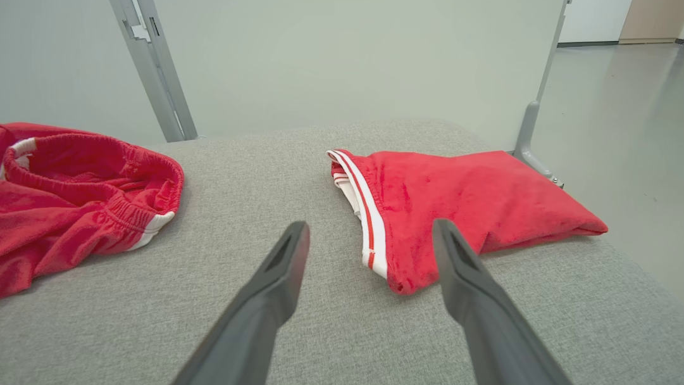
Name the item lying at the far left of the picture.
a crumpled garment
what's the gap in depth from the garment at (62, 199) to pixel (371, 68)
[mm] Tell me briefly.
About 524 mm.
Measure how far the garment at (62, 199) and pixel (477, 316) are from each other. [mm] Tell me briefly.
Around 321 mm, point to point.
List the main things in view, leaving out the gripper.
two red garments, grey fabric surface, pale panels, metal post
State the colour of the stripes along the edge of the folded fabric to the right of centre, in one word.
white
